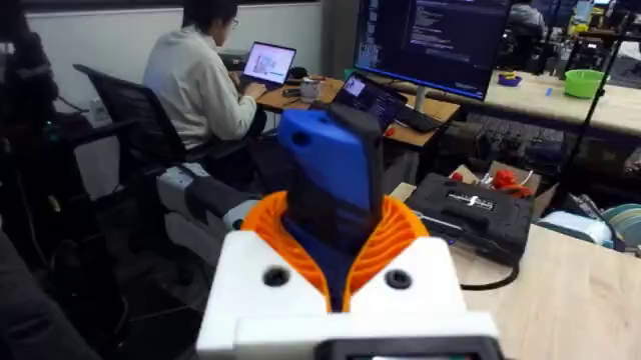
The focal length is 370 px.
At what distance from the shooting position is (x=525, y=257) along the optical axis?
68.4 cm

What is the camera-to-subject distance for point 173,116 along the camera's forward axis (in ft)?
4.874

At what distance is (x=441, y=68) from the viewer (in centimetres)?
144.0

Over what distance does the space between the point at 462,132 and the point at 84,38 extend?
2.421 meters

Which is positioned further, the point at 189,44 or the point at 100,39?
the point at 100,39

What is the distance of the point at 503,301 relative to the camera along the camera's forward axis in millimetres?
588

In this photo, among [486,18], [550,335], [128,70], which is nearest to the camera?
[550,335]

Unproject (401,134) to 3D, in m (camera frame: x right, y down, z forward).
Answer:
(0.306, -0.162, 1.468)

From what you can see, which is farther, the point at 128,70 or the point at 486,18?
the point at 128,70

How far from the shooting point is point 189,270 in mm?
1832

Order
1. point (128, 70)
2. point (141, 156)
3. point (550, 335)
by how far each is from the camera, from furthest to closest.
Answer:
point (128, 70), point (141, 156), point (550, 335)

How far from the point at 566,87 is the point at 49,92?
2.398 metres

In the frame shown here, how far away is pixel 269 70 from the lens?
203.6 centimetres

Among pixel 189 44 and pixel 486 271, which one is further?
pixel 189 44

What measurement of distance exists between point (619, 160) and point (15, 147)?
2738mm

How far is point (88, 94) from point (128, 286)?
41.81 inches

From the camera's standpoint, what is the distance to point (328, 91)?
1901 millimetres

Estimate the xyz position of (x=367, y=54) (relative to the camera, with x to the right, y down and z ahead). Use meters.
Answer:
(0.191, -0.545, 1.653)

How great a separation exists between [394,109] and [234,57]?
1.755 meters

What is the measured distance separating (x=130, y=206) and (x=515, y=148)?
265.3cm

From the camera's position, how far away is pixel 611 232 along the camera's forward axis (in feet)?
2.644

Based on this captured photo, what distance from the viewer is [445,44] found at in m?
1.402

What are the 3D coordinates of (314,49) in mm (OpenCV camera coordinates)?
(-94, -1209, 3521)
